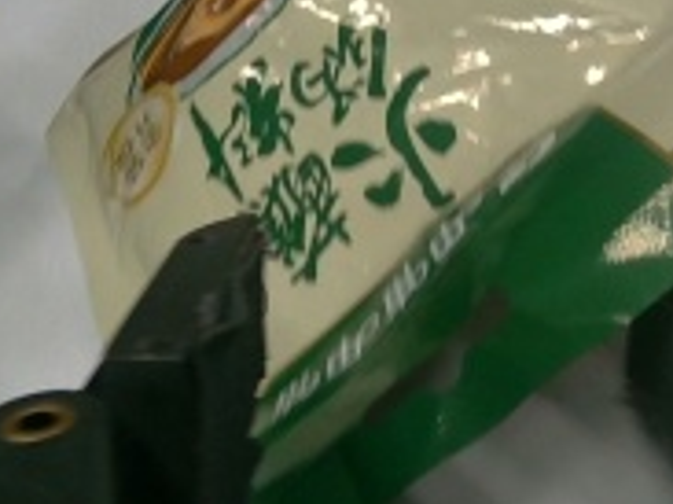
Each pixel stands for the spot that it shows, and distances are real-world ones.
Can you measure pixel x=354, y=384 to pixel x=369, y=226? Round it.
2 in.
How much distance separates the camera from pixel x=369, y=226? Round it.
5 in.
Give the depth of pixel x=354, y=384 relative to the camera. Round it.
4 in.
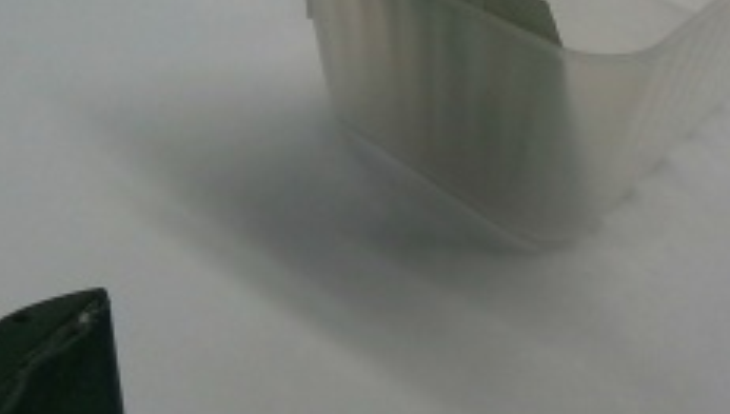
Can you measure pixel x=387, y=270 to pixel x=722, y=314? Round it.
5 in.
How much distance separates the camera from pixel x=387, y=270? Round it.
10 in.
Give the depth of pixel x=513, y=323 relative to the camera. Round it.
9 in.
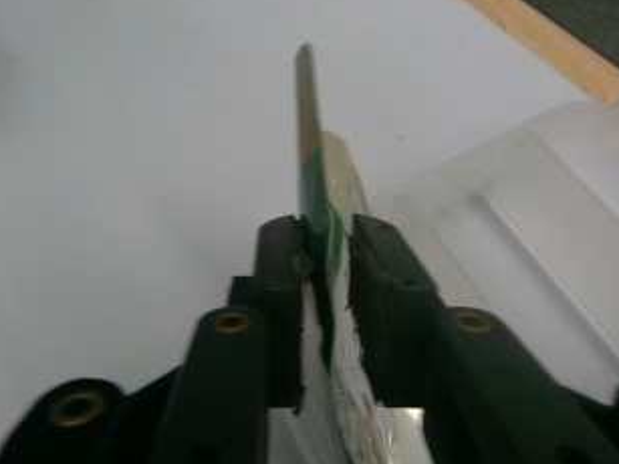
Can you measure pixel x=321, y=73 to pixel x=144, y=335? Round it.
9 in.
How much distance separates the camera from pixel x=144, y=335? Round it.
10 in.
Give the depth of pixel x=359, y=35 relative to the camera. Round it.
14 in.
